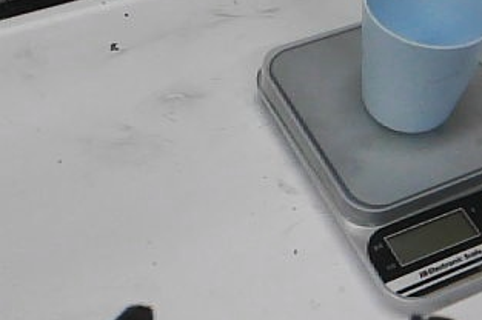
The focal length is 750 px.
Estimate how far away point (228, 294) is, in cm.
43.1
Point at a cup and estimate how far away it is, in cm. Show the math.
Pixel: (430, 8)
Edge pixels: (362, 16), (475, 69)
Size in pixels = √((475 − 362)² + (69 − 16)²) = 125 px
True size ≈ 6.8 cm
Depth = focal length × true size ÷ size in pixels = 750 × 6.8 ÷ 125 = 40.8 cm
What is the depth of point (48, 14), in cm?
56.6
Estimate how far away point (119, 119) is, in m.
0.51
